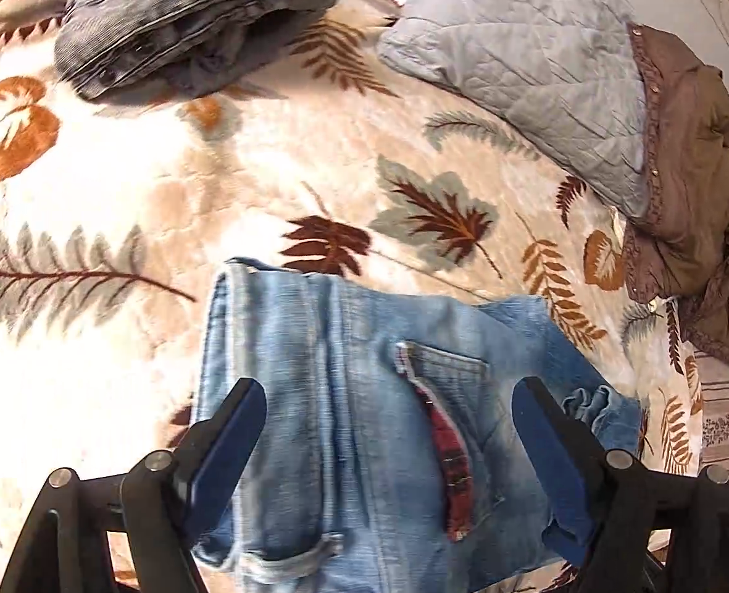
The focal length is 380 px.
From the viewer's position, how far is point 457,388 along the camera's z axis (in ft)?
0.722

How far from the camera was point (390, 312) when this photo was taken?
0.204 meters

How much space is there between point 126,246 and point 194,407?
0.098m

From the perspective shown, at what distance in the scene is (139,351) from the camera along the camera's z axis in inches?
6.96

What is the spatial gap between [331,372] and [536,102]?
450 mm

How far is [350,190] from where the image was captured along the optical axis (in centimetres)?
29.6

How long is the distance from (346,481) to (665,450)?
1.809 ft

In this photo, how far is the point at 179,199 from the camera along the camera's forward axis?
0.209 meters

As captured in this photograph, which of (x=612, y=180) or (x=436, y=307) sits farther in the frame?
(x=612, y=180)

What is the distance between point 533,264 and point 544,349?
0.130 m

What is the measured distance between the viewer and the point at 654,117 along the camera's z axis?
402mm

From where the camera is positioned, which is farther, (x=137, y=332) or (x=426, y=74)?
(x=426, y=74)

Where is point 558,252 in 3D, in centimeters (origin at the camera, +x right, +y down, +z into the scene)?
(24.3, -5.3, 43.1)

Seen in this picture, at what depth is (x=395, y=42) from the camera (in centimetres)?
40.3

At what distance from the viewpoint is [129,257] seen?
185 millimetres

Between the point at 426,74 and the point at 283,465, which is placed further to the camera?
the point at 426,74

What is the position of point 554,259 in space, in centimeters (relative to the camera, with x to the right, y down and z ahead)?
(22.9, -4.3, 42.0)
